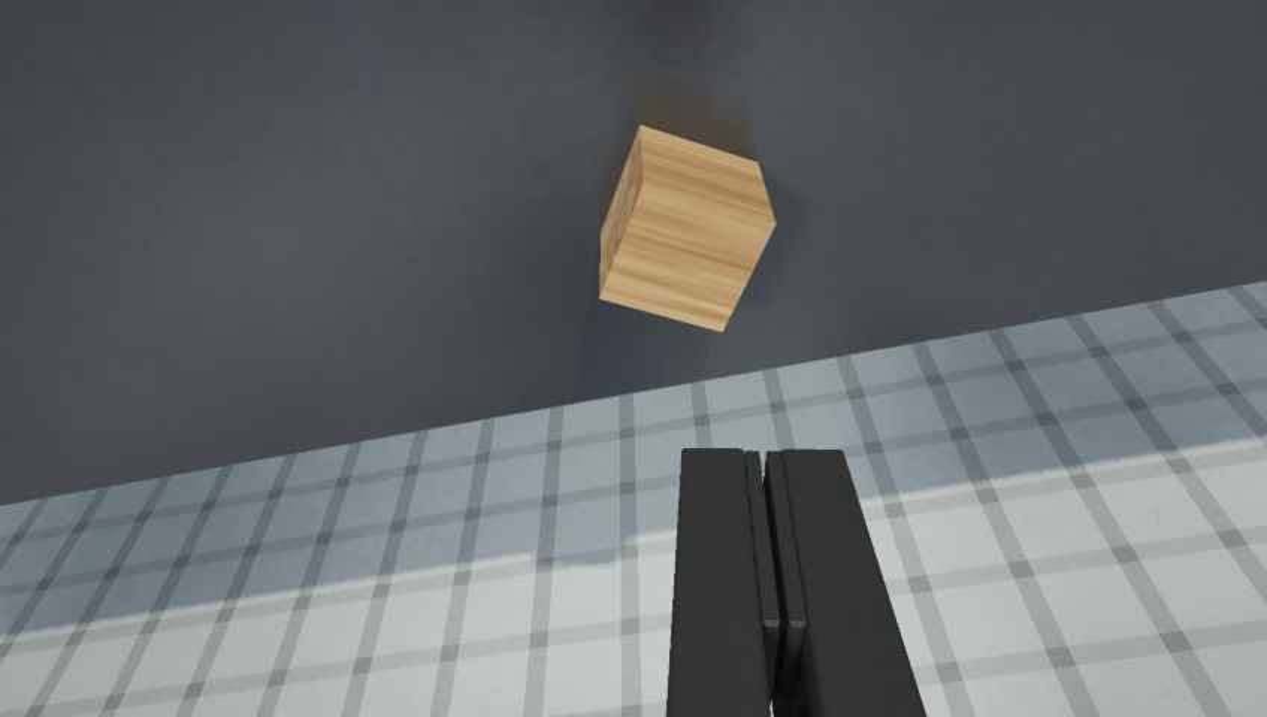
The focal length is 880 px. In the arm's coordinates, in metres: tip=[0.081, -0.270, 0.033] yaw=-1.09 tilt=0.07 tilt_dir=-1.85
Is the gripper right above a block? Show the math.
Block: pixel (683, 230)
Where the gripper would land: (714, 257)
Offset right in the picture ≈ -0.004 m
Offset up in the picture ≈ 0.005 m
Picture right, in the arm's axes = (cos(yaw), sin(yaw)) = (cos(-1.09), sin(-1.09)) = (0.462, -0.887)
Picture up, in the arm's axes = (-sin(yaw), cos(yaw)) = (0.887, 0.462)
Move = offset right · picture right + offset up · picture up = -0.004 · (0.462, -0.887) + 0.005 · (0.887, 0.462) = (0.003, 0.006) m
New position = tip + move = (0.081, -0.270) + (0.003, 0.006) = (0.084, -0.264) m
Distance to move = √(0.003² + 0.006²) = 0.007 m
Lined up (within 0.02 m)? 0.007 < 0.02, so yes
